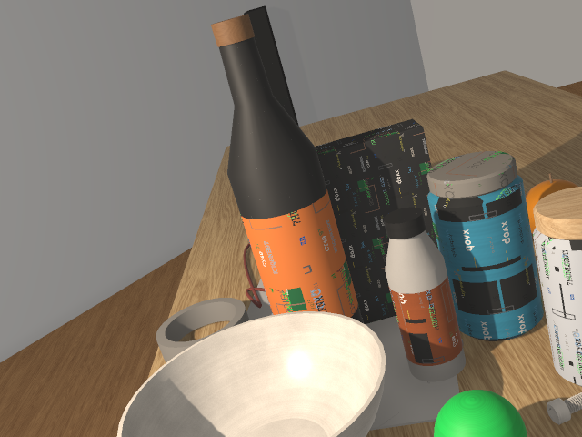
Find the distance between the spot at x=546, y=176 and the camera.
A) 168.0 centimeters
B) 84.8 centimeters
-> B
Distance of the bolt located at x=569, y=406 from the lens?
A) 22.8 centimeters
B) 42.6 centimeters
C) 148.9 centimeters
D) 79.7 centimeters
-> B
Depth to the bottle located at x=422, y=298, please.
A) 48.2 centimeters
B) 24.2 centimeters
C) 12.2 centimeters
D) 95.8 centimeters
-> A
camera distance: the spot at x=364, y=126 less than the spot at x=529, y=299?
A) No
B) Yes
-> A
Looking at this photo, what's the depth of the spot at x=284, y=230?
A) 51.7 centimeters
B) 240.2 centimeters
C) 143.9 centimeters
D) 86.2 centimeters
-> A
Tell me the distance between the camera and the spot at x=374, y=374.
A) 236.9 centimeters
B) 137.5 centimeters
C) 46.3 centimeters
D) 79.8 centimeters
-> C
